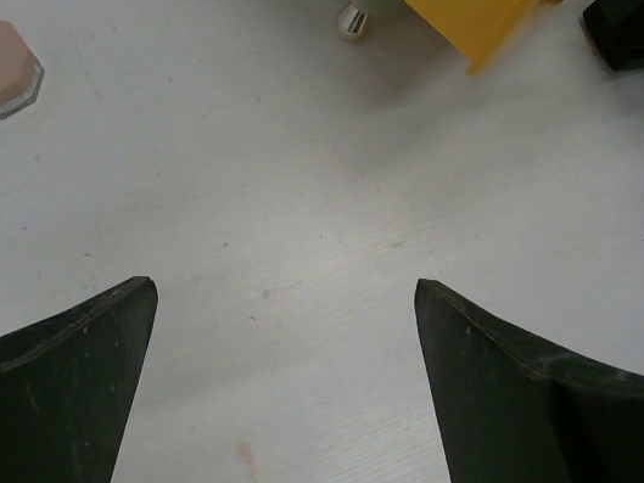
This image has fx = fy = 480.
1. What is the depth value of the spot at pixel (199, 423)?
A: 0.050 m
B: 0.091 m
C: 0.307 m
D: 0.167 m
C
2. Quick one: the spot at pixel (133, 239) nearer the lens than the spot at pixel (626, 45)?
A: No
B: Yes
B
3. If I'm looking through this camera, how far away is the spot at pixel (220, 170)?
A: 0.170 m
B: 0.083 m
C: 0.349 m
D: 0.718 m
C
